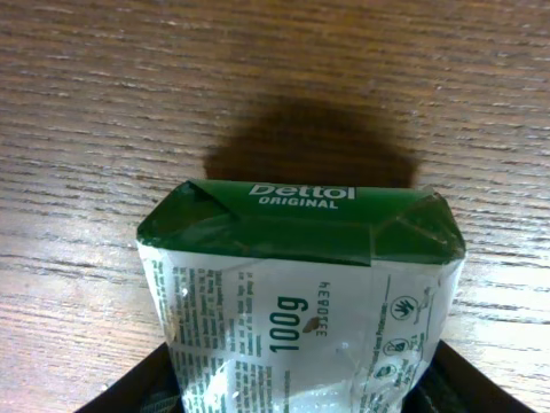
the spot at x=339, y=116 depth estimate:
7.5 cm.
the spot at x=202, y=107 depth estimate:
7.9 cm.
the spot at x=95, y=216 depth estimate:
9.6 cm.
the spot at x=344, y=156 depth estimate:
7.8 cm.
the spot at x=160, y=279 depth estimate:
6.4 cm.
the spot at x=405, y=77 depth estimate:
7.0 cm.
